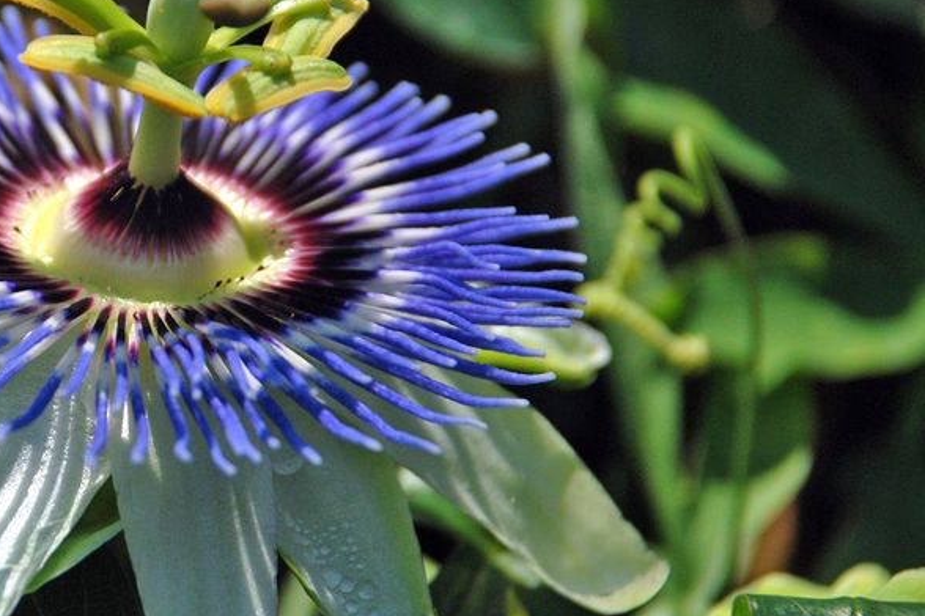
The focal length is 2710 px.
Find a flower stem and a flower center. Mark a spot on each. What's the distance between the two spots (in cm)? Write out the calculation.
Flower stem: at (173, 51), depth ~ 18.7 cm
Flower center: at (148, 236), depth ~ 19.2 cm
Difference in the image plane ~ 1.3 cm
Depth difference = 19.2 - 18.7 = 0.5 cm
Straight-line distance = sqrt(difference in the image plane**2 + depth difference**2) = sqrt(1.3**2 + 0.5**2) = 1.4 cm
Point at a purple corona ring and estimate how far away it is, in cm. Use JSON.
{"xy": [197, 252], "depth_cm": 19.5}
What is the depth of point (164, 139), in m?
0.191
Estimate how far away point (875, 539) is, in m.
0.228
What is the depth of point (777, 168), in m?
0.260
